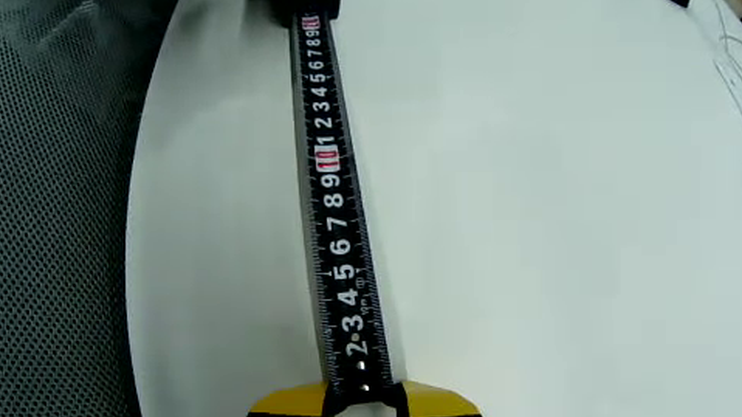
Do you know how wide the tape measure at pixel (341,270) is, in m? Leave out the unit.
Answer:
0.025
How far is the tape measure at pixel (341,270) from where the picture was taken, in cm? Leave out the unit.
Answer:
12.6
